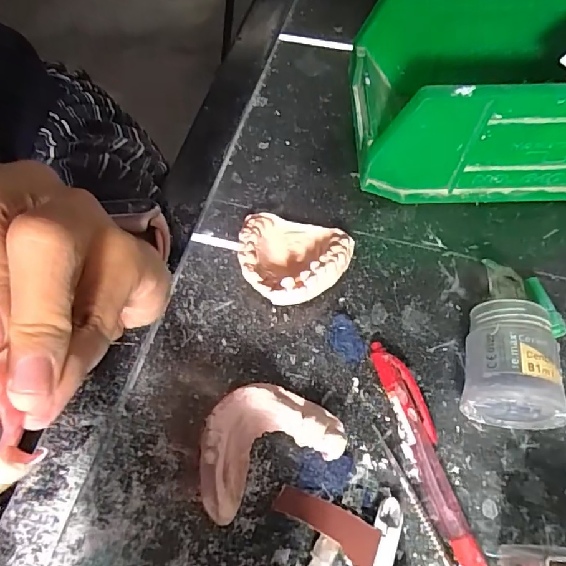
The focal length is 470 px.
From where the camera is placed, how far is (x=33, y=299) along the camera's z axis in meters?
0.121

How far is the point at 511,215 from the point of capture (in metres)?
0.283

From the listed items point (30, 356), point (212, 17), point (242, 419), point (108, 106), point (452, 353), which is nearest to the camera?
point (30, 356)

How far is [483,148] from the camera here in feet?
0.815

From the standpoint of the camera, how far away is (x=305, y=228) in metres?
0.276

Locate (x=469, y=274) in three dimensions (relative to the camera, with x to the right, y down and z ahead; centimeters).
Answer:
(10.9, -0.5, 27.1)

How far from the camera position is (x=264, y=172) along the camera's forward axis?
30.5cm

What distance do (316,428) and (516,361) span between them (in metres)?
0.094

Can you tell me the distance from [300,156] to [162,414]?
182 mm

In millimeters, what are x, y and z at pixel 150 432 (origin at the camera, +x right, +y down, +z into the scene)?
(-66, 74, 238)

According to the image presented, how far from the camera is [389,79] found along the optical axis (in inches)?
12.11

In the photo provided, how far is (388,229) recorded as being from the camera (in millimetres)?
283

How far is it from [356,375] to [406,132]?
12.9 centimetres

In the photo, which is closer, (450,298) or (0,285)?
(0,285)

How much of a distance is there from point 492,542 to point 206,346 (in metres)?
0.164

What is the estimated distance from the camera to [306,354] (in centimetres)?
25.3

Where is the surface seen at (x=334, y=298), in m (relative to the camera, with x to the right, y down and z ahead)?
(0.029, 0.009, 0.266)

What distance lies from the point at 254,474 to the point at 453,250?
0.166 m

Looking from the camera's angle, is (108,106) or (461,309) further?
(108,106)

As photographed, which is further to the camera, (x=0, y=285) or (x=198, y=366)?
(x=198, y=366)

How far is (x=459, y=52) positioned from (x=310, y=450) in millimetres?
256

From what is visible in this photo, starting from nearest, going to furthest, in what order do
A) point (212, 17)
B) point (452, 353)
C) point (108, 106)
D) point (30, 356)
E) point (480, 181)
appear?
point (30, 356) → point (452, 353) → point (480, 181) → point (108, 106) → point (212, 17)

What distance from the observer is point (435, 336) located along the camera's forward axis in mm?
255
